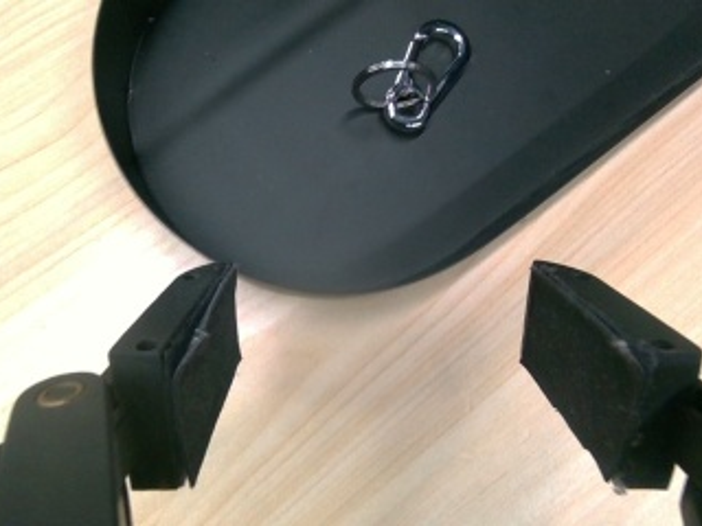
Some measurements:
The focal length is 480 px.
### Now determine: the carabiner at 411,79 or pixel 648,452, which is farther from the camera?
carabiner at 411,79

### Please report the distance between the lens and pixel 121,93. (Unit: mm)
169

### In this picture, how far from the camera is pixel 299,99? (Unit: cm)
18.3

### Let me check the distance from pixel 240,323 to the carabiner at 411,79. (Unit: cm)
11.5

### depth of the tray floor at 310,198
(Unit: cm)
17.9

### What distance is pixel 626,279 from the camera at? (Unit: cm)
19.0

